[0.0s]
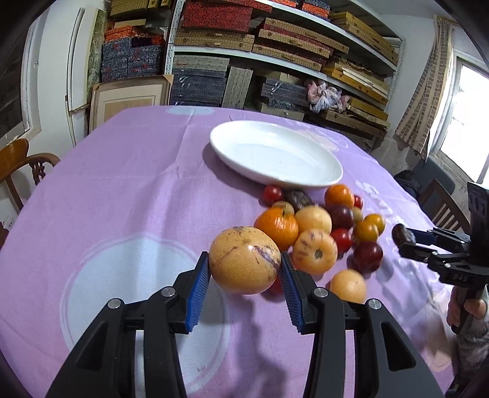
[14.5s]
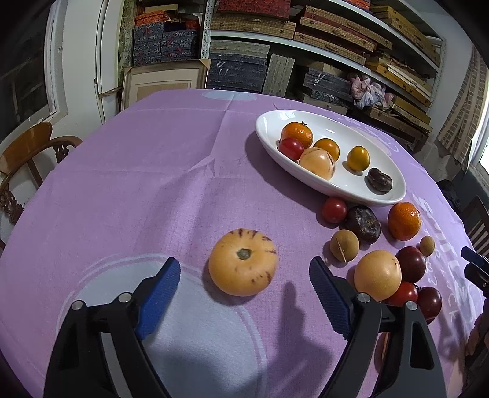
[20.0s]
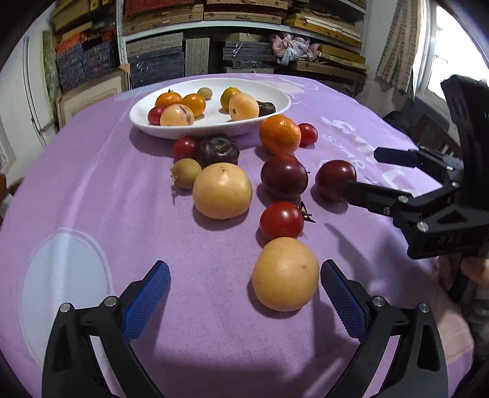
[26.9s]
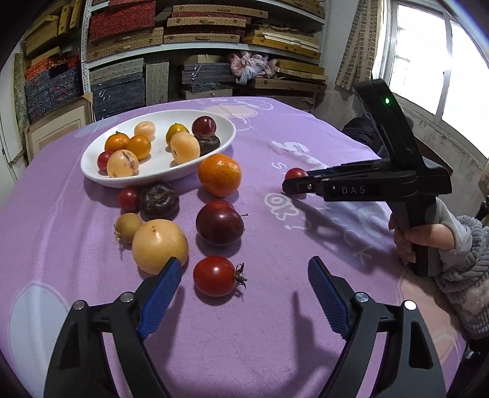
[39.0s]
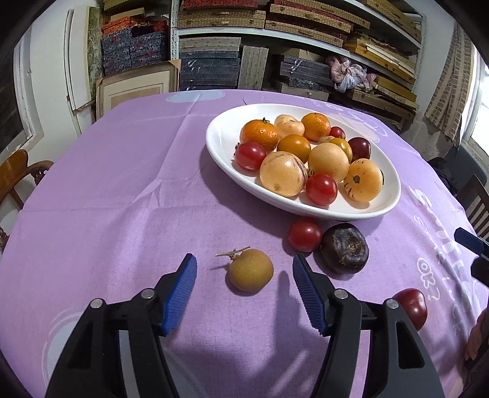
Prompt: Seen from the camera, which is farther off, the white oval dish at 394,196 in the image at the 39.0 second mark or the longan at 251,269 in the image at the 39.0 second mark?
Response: white oval dish

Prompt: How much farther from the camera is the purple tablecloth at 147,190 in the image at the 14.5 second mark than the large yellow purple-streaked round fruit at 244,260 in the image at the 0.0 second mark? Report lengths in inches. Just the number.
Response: 3.3

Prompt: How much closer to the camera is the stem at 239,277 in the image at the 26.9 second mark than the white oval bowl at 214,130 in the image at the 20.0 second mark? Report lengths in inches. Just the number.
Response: 2.3

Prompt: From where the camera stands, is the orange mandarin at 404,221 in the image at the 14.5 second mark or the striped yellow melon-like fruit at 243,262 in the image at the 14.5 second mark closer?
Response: striped yellow melon-like fruit

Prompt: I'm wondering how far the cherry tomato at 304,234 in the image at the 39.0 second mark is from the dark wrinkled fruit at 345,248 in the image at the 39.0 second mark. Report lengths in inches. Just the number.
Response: 1.4

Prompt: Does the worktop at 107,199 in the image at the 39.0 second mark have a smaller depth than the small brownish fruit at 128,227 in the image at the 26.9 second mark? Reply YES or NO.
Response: NO.

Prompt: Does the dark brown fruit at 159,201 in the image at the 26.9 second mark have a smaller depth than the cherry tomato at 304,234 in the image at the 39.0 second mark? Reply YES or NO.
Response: NO.

